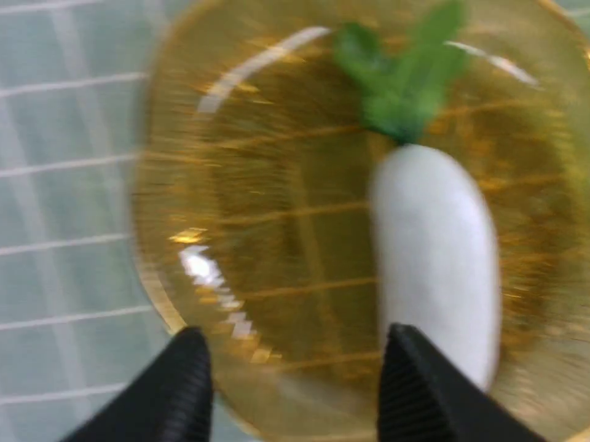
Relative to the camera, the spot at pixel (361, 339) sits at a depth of 0.288 m.
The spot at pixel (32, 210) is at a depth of 0.290 m.
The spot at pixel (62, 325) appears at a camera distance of 0.294 m.
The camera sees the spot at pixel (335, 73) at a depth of 0.272 m.
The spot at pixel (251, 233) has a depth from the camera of 0.282 m.
